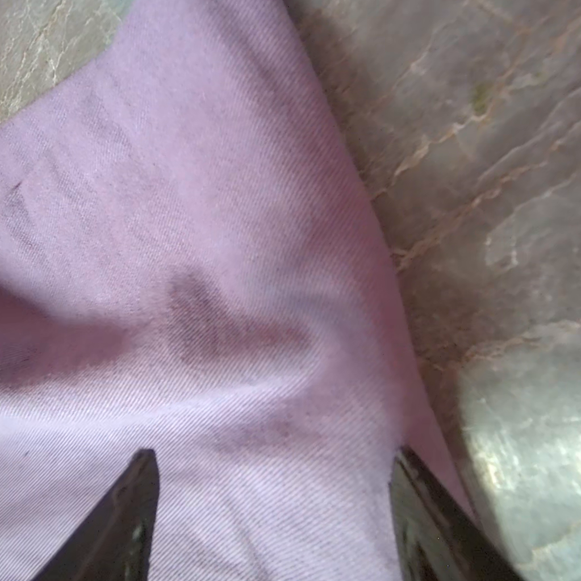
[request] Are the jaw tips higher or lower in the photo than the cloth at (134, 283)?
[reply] In the photo, the jaw tips appear lower than the cloth at (134, 283).
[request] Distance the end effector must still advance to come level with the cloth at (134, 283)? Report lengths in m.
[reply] 0.068 meters forward.
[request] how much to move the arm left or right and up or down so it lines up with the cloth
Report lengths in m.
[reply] You'd go 0.054 meters to the left and 0.013 meters up.
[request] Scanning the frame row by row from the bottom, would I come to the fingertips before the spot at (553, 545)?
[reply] No.
